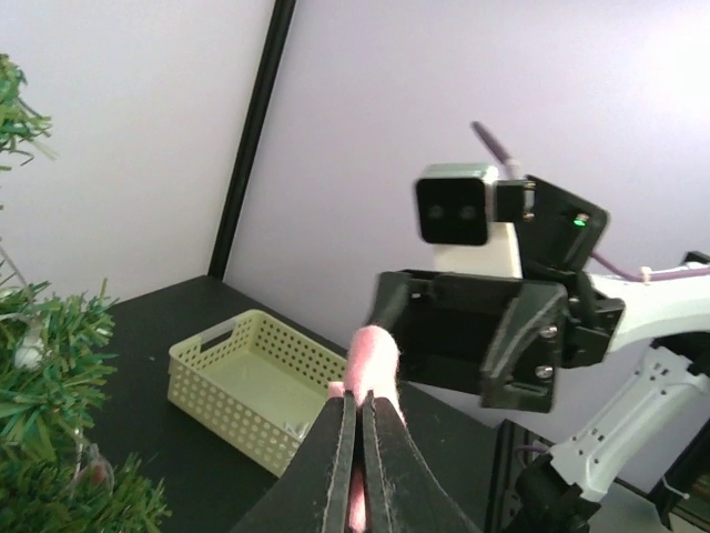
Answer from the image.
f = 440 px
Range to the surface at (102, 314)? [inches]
10.3
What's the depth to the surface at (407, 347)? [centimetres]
26.8
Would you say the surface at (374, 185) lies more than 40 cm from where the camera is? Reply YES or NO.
YES
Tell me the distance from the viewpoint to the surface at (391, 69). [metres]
0.820
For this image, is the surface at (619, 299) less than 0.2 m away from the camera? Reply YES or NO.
NO
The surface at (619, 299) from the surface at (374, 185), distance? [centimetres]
58.0
